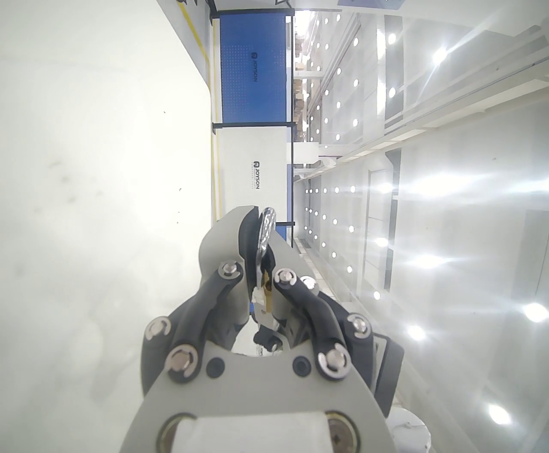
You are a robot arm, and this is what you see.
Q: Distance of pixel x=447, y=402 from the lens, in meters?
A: ~3.156 m
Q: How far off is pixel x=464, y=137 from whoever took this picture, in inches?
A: ~120.1 in
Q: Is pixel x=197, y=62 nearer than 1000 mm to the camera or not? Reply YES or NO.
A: NO
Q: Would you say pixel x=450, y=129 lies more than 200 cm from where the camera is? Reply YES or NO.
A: YES
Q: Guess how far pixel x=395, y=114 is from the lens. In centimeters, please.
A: ~438.1 cm
